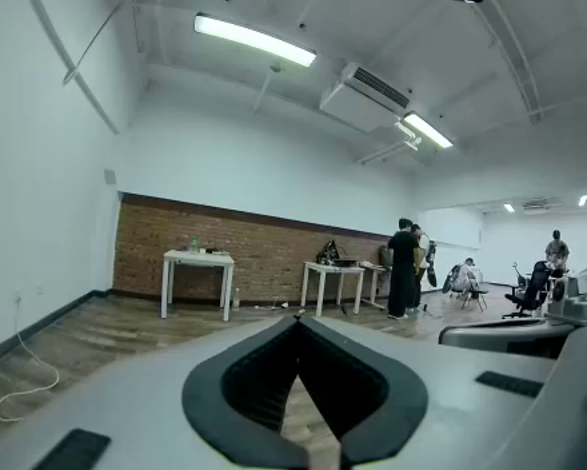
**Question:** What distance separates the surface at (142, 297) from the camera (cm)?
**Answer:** around 238.3 cm

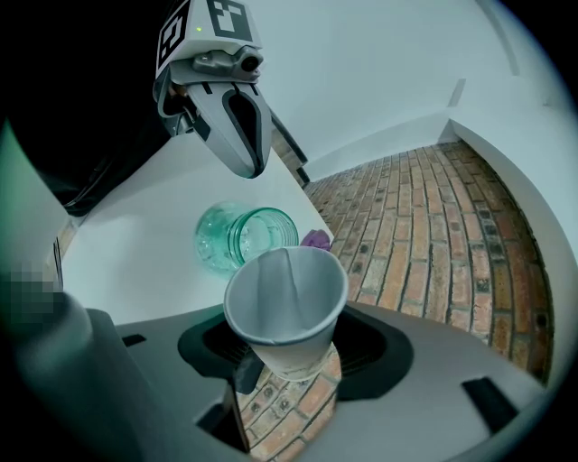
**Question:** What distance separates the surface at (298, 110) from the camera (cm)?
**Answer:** around 102.7 cm

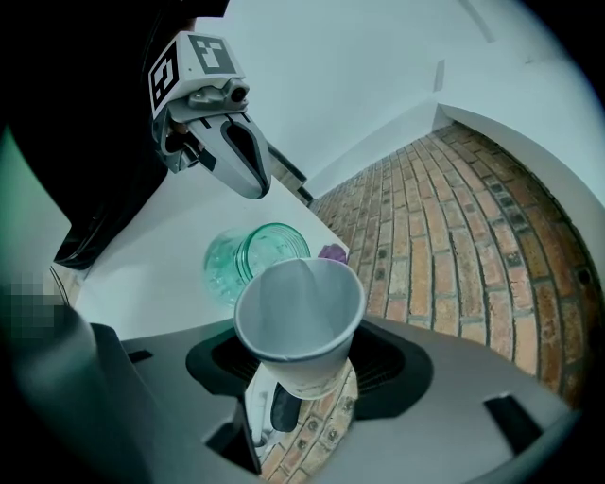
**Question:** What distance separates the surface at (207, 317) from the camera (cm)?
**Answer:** around 23.8 cm

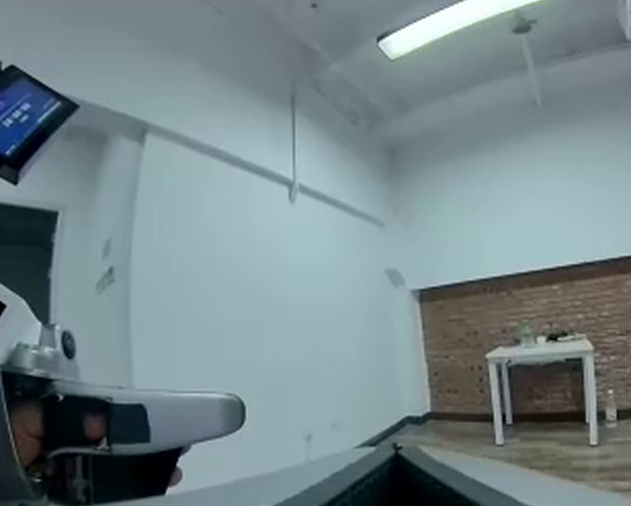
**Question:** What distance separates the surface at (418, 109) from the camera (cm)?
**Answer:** around 288.2 cm

